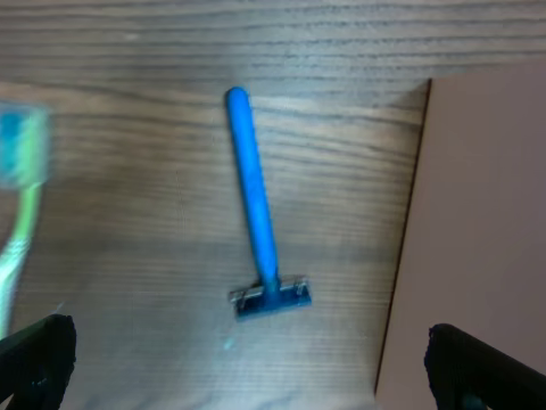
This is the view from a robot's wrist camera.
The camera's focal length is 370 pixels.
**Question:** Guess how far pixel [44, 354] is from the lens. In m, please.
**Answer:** Around 0.079 metres.

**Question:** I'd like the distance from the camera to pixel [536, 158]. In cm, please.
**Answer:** Around 12.2 centimetres.

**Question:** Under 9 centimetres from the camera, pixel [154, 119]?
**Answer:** No.

